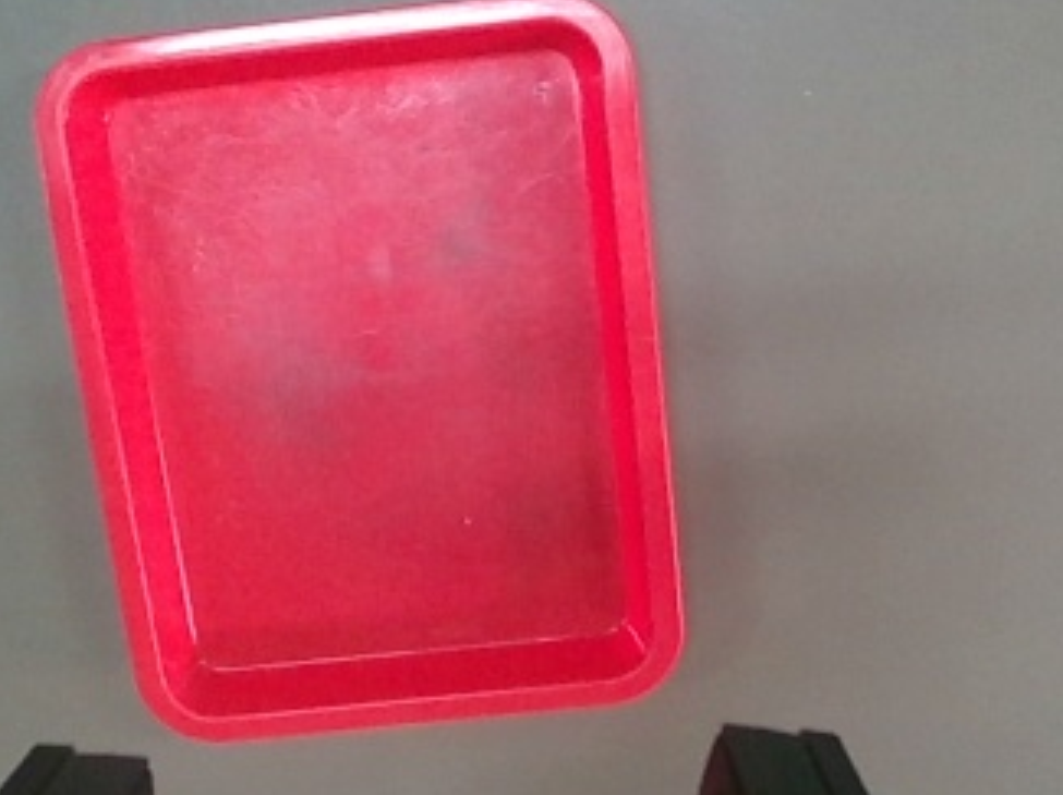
Quick check: is the red tray at (358,243) less than 50 cm wide? Yes or no? Yes.
Does the red tray at (358,243) need moving right or left to be centred horizontally in the frame? right
